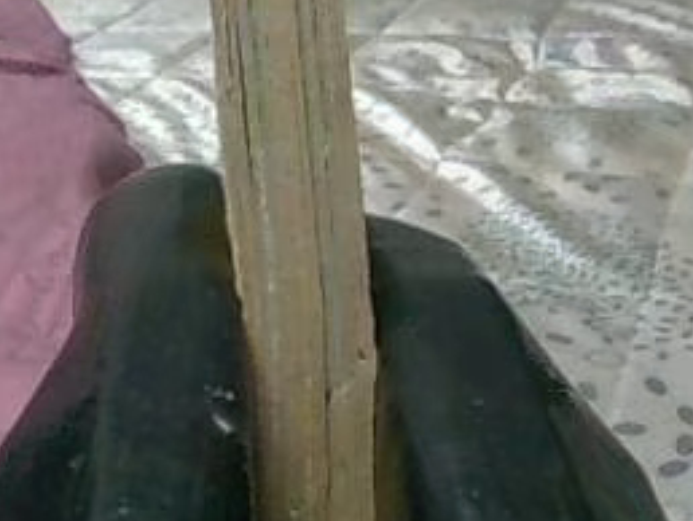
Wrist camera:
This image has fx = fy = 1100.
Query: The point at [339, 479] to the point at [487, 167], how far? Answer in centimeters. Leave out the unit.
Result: 41.0
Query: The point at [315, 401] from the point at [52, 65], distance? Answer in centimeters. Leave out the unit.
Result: 55.5
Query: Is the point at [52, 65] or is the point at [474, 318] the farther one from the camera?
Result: point at [52, 65]
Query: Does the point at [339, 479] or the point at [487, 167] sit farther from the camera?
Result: point at [487, 167]
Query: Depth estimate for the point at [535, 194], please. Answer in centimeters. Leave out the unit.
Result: 44.5
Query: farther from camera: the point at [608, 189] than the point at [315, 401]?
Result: Yes.
